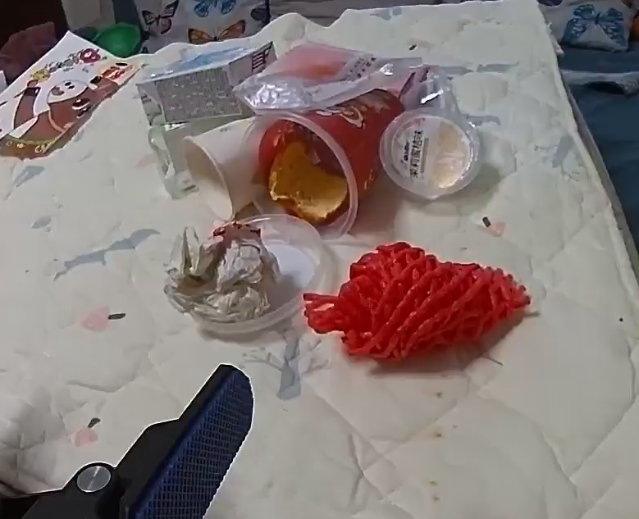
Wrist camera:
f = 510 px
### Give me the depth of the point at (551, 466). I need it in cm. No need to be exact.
~19 cm.

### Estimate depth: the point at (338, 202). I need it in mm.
~339 mm.

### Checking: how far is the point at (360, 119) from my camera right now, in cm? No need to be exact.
~32 cm.

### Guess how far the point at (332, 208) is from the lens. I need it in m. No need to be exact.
~0.34 m.

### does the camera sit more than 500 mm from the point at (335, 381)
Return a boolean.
False

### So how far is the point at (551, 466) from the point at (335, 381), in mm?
~112 mm.

